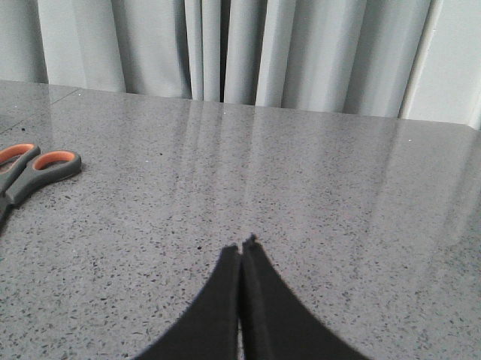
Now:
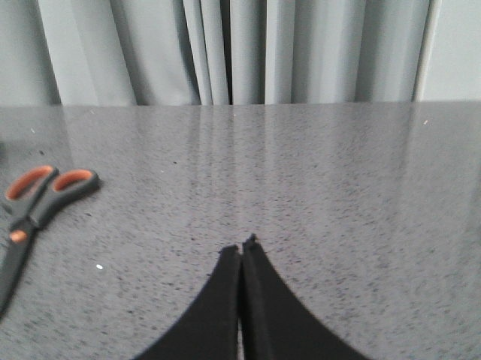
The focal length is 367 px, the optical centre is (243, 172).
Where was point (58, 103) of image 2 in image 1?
[44, 82]
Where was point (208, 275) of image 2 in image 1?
[185, 270]
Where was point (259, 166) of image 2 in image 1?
[245, 166]
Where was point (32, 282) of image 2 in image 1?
[3, 260]
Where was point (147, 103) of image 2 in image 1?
[137, 91]
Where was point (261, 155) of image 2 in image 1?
[247, 156]
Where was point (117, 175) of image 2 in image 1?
[100, 161]
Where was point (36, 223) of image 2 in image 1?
[11, 200]
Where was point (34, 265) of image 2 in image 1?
[7, 242]
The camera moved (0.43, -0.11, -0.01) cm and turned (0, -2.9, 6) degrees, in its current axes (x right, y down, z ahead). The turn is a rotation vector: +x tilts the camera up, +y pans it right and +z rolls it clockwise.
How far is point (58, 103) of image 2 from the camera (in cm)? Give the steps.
Same point in image 1: (44, 82)
Lens distortion: small
With the camera's turn undone = (44, 82) rotated by (0, 2.9, -6) degrees = (59, 104)
Shift in x = 59 - 58 = 1 px, too small to triangulate
Depth by eye ≈ 67.0 cm
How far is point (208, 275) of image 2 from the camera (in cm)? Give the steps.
Same point in image 1: (185, 270)
Lens distortion: small
With the camera's turn undone = (185, 270) rotated by (0, 2.9, -6) degrees = (214, 274)
Shift in x = 214 - 208 = 6 px, too small to triangulate
Depth by eye ≈ 23.9 cm
